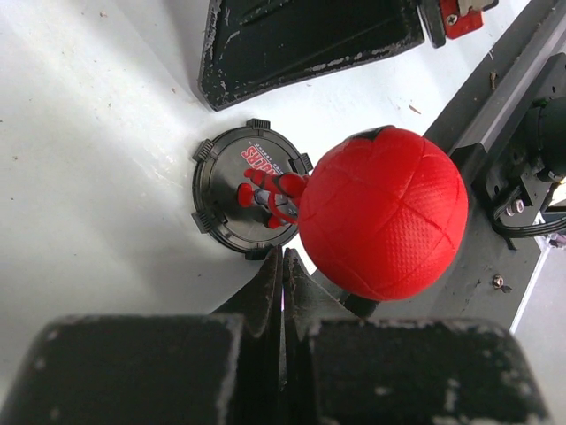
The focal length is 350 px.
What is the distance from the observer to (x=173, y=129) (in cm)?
13.2

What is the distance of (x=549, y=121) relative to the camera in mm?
258

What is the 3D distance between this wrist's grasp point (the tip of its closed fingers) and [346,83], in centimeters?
9.9

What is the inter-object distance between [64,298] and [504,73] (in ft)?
1.237

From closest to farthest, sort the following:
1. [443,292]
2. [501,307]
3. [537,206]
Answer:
[443,292], [501,307], [537,206]

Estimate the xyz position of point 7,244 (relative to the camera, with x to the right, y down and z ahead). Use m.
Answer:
(-0.084, 0.009, 0.103)

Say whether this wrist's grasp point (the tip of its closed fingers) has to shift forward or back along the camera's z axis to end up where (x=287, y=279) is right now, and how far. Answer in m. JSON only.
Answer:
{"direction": "back", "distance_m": 0.045}

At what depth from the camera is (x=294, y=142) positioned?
0.162 metres

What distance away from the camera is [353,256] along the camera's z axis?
69mm

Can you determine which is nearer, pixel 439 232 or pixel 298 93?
pixel 439 232

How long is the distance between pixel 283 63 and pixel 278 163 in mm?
47

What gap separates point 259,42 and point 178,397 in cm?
11.1

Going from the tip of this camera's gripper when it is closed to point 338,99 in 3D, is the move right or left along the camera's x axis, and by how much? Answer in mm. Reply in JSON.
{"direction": "right", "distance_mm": 29}

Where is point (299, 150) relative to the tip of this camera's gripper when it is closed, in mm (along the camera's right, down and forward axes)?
(8, -49, 14)

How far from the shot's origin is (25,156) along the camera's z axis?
0.350ft

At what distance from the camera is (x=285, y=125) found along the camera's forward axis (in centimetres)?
16.0

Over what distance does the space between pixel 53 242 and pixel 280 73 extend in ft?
0.305

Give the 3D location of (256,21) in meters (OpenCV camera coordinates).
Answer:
(-0.010, -0.062, 0.109)

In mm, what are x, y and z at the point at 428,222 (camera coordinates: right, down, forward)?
(27, 1, 66)

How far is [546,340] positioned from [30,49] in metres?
0.386

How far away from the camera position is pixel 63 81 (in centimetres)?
11.3

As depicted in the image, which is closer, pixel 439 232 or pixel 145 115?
pixel 439 232

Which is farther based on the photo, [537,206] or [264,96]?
[537,206]

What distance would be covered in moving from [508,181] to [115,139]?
26.1 centimetres

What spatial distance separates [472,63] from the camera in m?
0.253

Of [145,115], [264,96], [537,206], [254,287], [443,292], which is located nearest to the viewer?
[254,287]

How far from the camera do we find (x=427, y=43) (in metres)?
0.224
